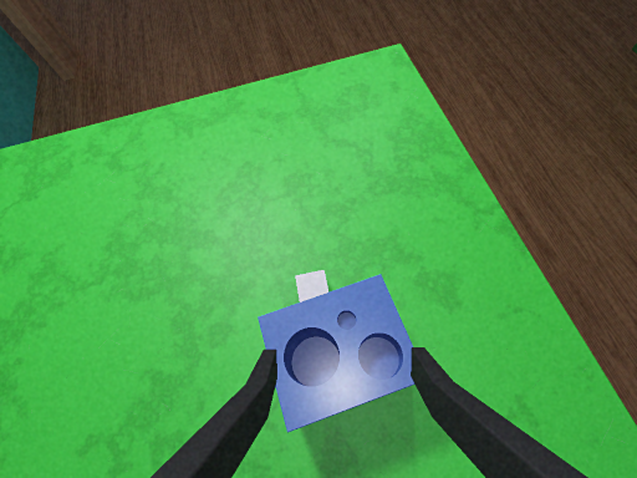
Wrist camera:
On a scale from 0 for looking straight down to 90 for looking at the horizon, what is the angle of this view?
25 degrees
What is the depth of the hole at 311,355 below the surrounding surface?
4.1 centimeters
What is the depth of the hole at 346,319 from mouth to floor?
0.6 centimeters
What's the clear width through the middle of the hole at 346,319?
1.4 centimeters
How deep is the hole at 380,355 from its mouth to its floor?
2.0 centimeters
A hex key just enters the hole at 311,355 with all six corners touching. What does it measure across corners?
3.8 centimeters
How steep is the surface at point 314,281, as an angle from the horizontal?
0 degrees
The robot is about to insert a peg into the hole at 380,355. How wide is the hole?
3.0 centimeters
